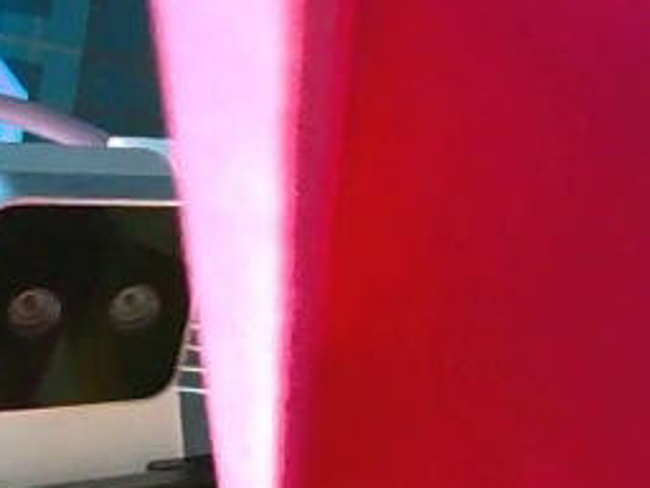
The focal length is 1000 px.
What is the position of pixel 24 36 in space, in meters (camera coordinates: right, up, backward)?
(-0.195, 0.134, -0.638)

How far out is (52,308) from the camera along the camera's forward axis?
0.545 feet

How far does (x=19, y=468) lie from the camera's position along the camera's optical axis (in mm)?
180

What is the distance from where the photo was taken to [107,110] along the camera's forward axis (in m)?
0.670

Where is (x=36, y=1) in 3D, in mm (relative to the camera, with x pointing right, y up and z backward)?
(-185, 155, -632)

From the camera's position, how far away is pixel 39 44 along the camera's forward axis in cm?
64.2

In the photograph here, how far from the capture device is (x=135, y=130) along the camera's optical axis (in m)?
0.679

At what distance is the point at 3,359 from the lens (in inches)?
6.57

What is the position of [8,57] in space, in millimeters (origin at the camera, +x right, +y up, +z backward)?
(-206, 121, -639)

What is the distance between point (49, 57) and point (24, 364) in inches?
20.27

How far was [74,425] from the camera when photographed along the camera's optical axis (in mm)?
181

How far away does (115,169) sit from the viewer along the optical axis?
0.166 metres

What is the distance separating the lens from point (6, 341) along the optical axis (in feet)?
0.543
